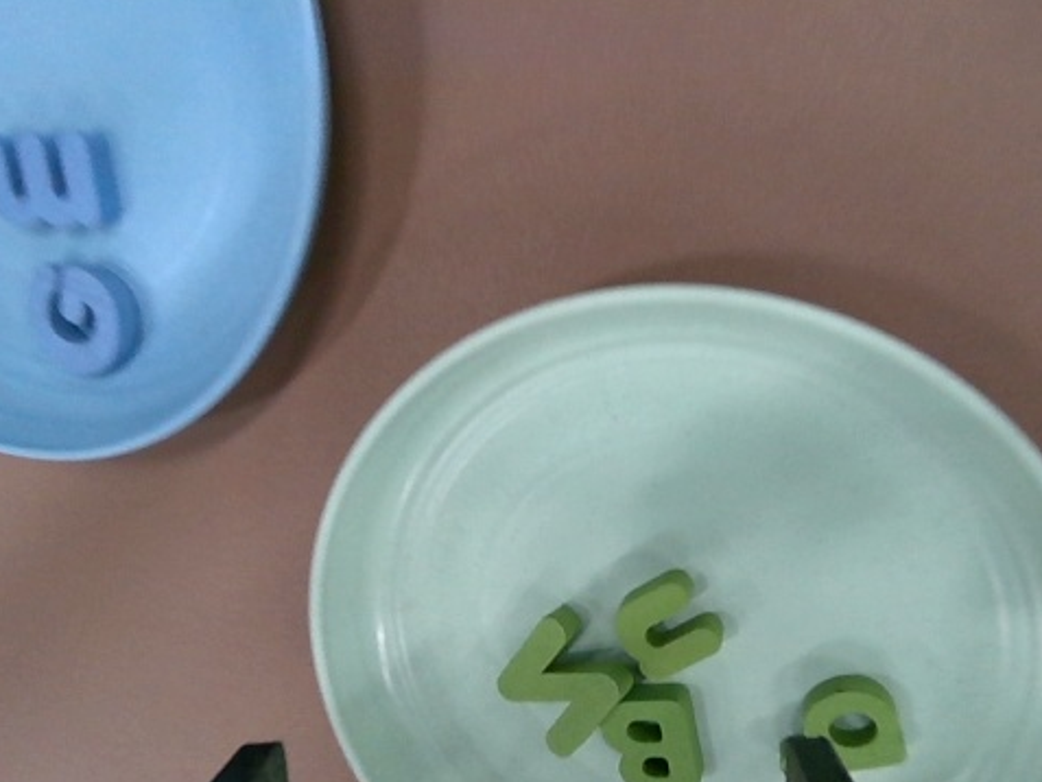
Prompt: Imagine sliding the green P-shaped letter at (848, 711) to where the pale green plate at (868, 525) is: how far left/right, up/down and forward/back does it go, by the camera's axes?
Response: right by 0.2 centimeters / up by 4.8 centimeters / back by 0.9 centimeters

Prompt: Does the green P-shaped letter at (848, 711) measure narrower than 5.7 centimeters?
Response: yes

